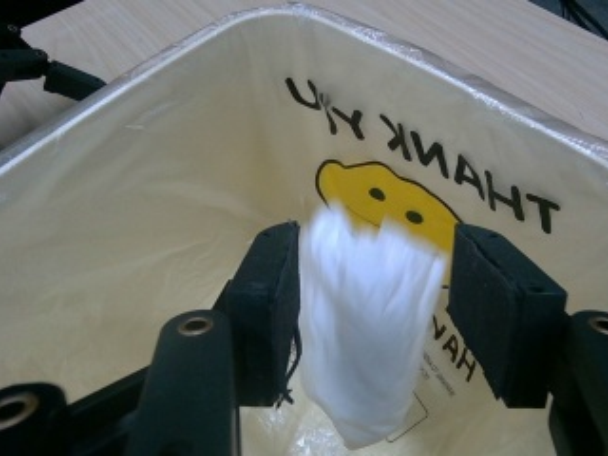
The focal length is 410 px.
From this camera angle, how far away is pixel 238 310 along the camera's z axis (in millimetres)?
72

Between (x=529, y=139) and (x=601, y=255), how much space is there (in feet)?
0.138

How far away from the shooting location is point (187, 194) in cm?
17.4

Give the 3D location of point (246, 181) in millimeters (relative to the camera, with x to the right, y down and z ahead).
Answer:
(-27, -22, 201)

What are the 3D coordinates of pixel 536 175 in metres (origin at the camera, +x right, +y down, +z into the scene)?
(0.071, -0.016, 0.121)

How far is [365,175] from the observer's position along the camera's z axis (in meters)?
0.185

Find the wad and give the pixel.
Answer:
(369, 322)

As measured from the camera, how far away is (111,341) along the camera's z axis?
0.181 meters

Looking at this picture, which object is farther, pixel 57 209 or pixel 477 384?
pixel 477 384

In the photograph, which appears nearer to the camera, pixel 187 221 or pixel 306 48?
pixel 306 48

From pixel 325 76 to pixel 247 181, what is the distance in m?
0.067

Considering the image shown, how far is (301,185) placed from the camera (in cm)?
21.9

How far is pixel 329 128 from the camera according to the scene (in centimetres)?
17.5

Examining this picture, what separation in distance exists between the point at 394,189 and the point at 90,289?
126 mm

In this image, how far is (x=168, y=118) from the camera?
145 millimetres

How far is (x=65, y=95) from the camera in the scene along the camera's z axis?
0.319 m

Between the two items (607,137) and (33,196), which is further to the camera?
(607,137)
